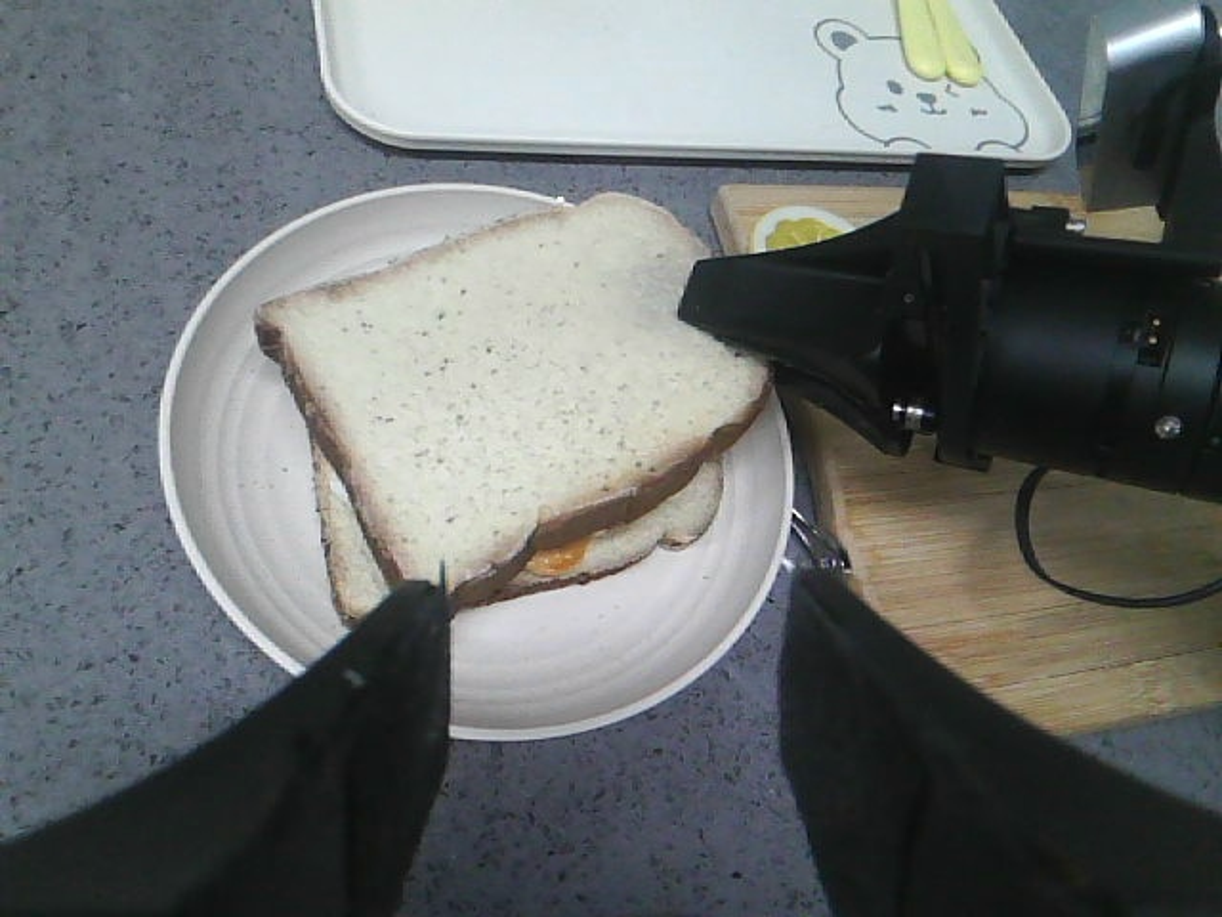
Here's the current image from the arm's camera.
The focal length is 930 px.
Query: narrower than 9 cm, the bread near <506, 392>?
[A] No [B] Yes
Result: [A] No
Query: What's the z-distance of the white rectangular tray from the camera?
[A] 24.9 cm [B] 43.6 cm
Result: [B] 43.6 cm
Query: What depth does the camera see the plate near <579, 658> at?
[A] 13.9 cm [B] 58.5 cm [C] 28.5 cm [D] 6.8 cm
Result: [C] 28.5 cm
